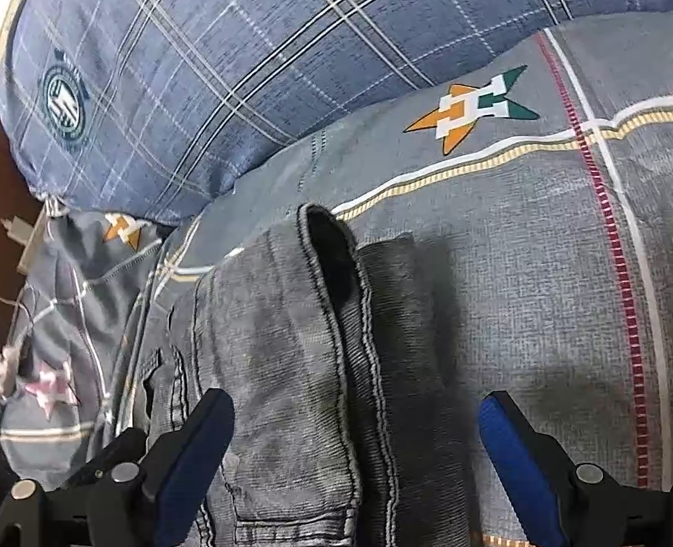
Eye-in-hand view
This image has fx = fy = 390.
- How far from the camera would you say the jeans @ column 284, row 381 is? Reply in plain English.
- That's 146 millimetres.
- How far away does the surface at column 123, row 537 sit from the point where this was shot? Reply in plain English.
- The camera is 51 millimetres from the surface at column 123, row 537.
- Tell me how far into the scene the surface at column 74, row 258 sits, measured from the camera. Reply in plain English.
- Approximately 485 millimetres.
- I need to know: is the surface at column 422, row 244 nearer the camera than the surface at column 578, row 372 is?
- No
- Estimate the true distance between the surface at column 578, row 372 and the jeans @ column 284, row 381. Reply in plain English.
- About 116 millimetres apart.
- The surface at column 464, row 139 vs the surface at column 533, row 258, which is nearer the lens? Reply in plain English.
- The closer one is the surface at column 533, row 258.
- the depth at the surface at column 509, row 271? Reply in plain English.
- It's roughly 167 millimetres from the lens.
